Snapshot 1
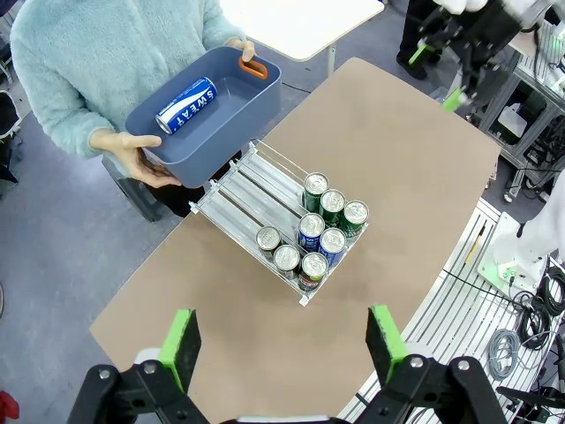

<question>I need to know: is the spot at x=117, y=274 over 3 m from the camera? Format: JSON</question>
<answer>{"value": false}</answer>
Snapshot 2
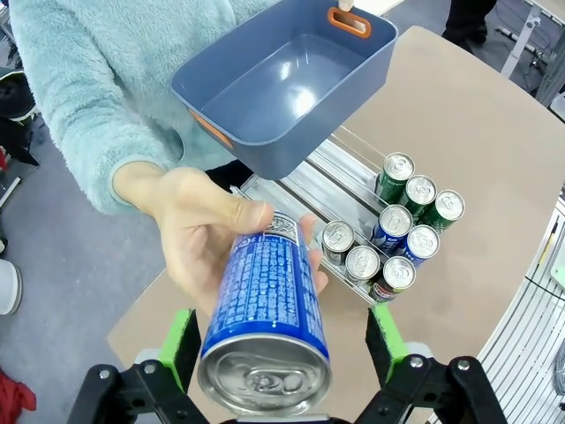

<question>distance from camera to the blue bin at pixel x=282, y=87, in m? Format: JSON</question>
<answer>{"value_m": 0.456}</answer>
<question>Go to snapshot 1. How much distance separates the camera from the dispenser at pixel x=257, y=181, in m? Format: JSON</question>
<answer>{"value_m": 0.822}</answer>
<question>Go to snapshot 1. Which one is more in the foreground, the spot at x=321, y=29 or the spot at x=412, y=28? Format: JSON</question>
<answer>{"value": "spot at x=321, y=29"}</answer>
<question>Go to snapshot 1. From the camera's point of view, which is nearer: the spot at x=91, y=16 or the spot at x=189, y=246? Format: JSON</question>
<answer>{"value": "spot at x=91, y=16"}</answer>
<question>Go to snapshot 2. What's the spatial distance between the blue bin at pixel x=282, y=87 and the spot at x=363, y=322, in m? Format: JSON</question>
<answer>{"value_m": 0.429}</answer>
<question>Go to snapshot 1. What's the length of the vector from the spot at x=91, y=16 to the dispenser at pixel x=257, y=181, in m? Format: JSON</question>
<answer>{"value_m": 0.563}</answer>
